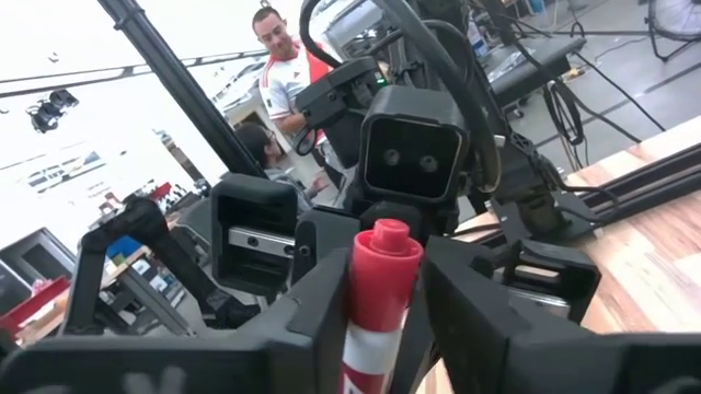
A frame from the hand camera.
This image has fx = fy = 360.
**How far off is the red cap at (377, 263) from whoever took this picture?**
about 8.9 cm

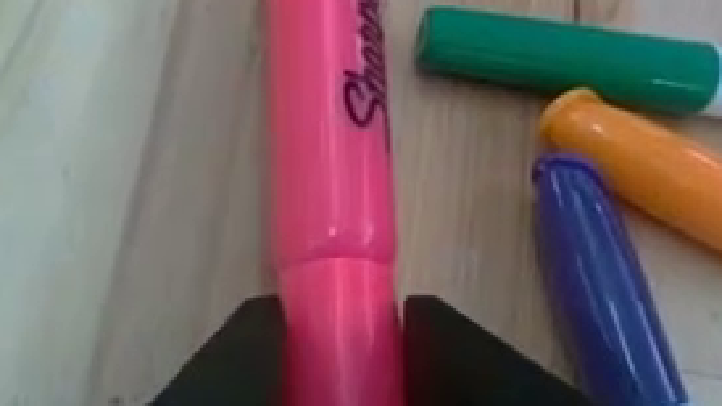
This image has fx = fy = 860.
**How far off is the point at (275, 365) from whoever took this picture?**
about 8.5 cm

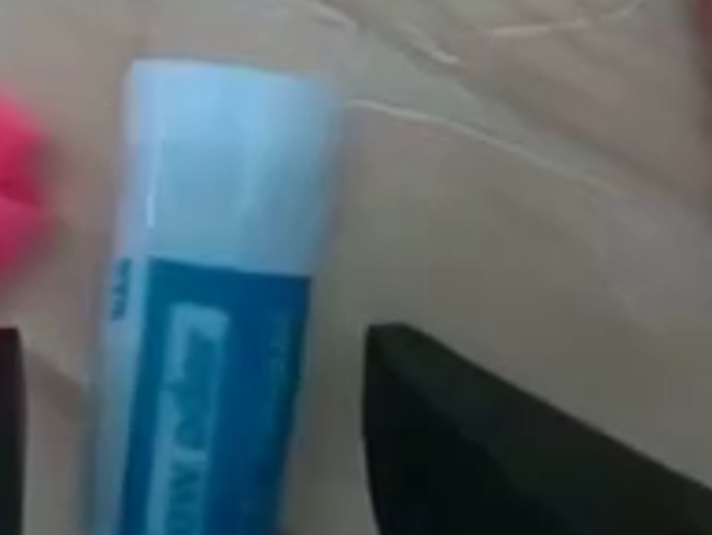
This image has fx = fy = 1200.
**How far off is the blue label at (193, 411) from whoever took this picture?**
about 9.7 cm

